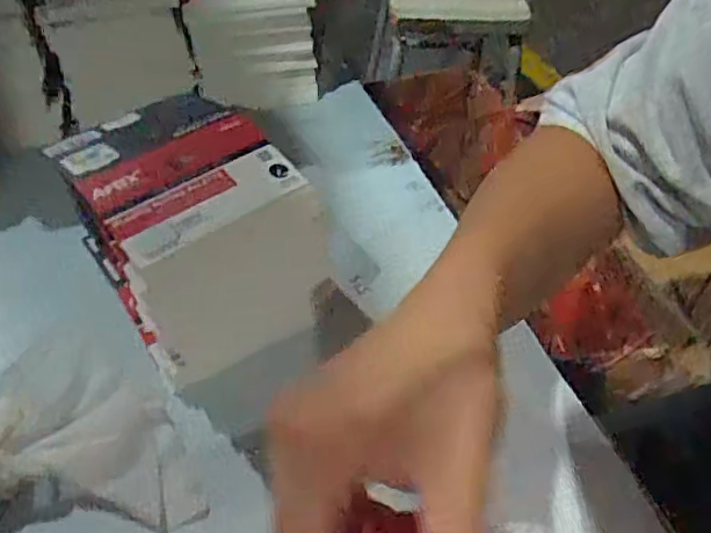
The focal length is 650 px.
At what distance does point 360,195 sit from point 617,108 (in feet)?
0.660

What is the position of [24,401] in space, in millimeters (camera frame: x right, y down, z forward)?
(-176, 72, 337)

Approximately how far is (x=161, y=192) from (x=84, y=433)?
5.10 inches

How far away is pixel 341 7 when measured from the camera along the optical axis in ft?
1.782

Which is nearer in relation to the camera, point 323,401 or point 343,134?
point 323,401

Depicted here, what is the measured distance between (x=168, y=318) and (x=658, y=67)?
261 mm

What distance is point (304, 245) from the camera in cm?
35.8

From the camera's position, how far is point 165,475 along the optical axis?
0.322 m

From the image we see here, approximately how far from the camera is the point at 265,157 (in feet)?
1.122

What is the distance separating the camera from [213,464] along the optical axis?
330mm

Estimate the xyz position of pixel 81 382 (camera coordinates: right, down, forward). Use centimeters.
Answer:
(-15.3, 6.5, 35.6)

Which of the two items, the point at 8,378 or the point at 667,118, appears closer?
the point at 667,118

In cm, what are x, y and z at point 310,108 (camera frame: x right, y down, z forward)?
(-4.0, -14.0, 56.4)

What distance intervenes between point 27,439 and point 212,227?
0.140 metres

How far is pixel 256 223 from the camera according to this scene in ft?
1.085

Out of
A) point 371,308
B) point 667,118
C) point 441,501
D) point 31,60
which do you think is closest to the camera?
point 441,501

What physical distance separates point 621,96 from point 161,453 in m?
0.285

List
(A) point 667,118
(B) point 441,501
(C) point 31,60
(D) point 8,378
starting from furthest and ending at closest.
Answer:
(C) point 31,60 > (D) point 8,378 > (A) point 667,118 > (B) point 441,501

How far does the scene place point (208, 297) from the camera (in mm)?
342

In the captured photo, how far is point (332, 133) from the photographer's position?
53.1 centimetres

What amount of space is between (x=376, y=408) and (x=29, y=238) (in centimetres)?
33.2

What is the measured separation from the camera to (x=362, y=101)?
1.914 feet

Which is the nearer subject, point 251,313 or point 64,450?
point 64,450
